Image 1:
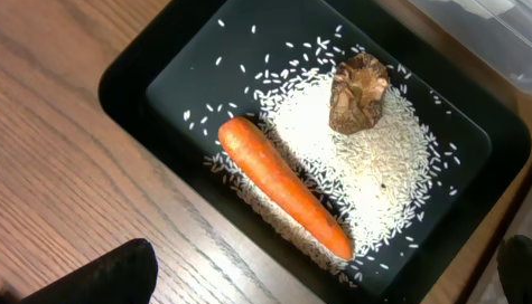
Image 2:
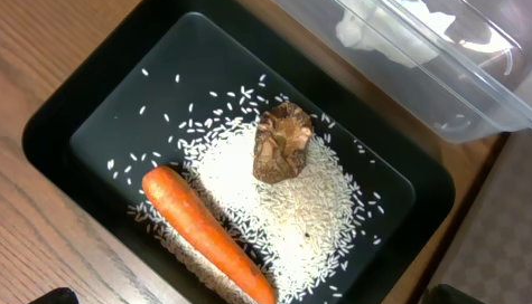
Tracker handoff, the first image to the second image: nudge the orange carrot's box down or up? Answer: down
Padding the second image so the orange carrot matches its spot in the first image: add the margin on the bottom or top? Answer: bottom
